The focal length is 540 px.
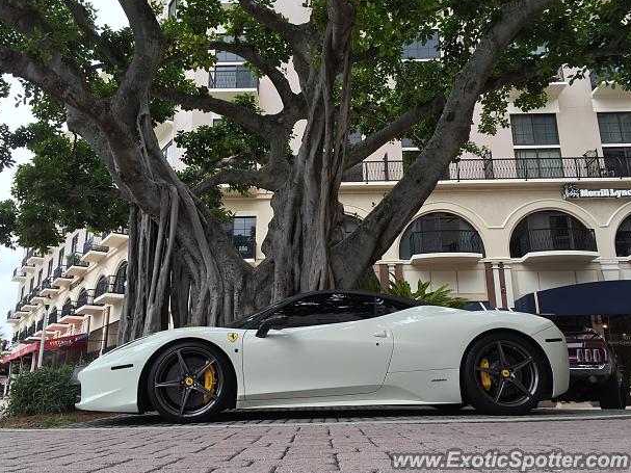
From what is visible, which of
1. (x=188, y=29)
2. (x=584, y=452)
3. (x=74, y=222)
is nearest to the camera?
(x=584, y=452)

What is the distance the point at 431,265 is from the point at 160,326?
1435cm

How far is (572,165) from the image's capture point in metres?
21.9

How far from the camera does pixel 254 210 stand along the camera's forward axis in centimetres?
2143

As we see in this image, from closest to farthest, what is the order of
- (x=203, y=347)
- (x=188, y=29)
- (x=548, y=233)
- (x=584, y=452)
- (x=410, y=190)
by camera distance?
(x=584, y=452) → (x=203, y=347) → (x=410, y=190) → (x=188, y=29) → (x=548, y=233)

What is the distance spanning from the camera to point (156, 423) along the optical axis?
4.73 meters

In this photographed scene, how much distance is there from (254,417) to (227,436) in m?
1.73

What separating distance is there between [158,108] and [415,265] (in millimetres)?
12205

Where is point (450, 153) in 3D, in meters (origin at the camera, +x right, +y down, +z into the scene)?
(1.90, -1.17, 7.60)

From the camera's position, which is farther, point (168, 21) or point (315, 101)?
point (168, 21)

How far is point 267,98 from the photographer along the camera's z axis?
23258mm

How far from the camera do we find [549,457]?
7.37ft

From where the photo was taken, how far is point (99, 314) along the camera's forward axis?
30458 millimetres

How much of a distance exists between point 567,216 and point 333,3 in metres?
17.4

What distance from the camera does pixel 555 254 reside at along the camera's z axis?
19733mm

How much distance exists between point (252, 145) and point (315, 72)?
3.82m

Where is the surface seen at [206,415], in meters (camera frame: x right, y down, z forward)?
(-0.95, 1.56, 4.67)

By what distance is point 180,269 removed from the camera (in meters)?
8.65

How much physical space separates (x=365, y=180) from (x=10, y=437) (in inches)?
728

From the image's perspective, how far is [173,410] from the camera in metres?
4.71

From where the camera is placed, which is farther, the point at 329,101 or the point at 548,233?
the point at 548,233

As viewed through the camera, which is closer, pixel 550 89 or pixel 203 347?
pixel 203 347

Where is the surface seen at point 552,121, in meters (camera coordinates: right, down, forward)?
(10.06, -4.90, 22.99)
